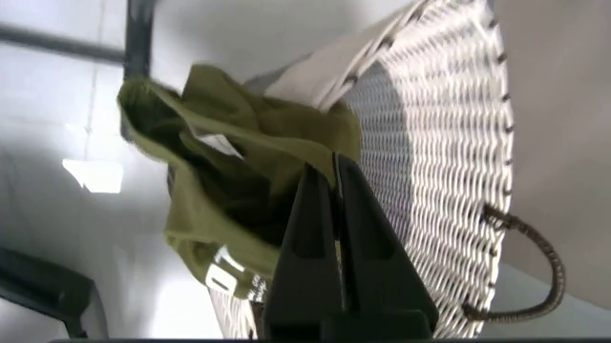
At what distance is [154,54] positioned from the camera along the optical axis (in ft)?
1.786

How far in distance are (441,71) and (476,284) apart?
26.5 centimetres

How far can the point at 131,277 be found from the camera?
61.2cm

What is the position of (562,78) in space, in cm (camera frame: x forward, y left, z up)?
(78.1, -66.6, 23.5)

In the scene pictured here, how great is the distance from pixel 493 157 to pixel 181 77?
52.0cm

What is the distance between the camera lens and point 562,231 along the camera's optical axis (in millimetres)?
765

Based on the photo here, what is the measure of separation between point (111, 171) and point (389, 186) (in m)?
0.492

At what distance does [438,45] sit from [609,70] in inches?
27.39

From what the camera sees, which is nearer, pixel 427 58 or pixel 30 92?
pixel 427 58

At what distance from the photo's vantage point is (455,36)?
305mm

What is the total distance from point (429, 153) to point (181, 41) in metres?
0.468

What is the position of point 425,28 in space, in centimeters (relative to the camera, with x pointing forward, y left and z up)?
(30.8, -12.3, 14.3)

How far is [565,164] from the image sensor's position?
0.770 metres

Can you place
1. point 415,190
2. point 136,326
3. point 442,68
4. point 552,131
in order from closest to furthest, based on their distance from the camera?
point 442,68 → point 415,190 → point 136,326 → point 552,131

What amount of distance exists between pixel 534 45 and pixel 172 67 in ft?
3.015

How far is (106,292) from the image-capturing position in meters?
0.595

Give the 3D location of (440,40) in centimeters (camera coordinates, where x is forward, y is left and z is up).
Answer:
(31.9, -14.3, 13.5)

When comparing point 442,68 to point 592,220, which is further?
point 592,220

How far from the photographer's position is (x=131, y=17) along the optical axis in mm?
510

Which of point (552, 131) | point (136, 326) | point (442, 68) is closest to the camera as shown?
point (442, 68)

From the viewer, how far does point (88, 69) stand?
50.6cm

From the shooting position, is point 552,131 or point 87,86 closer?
point 87,86

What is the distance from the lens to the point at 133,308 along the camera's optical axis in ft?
2.051
